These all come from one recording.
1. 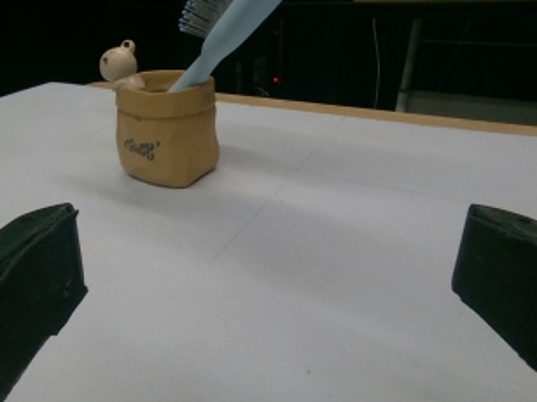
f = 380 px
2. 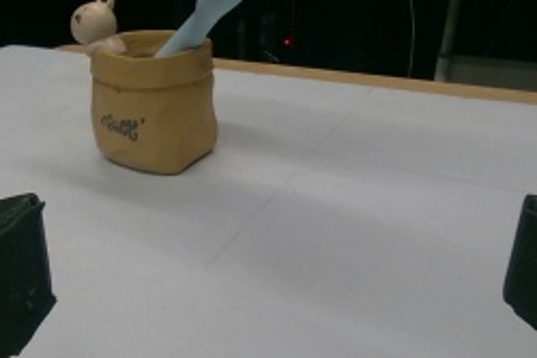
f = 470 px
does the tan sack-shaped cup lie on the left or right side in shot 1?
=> Left.
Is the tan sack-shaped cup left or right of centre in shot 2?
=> Left.
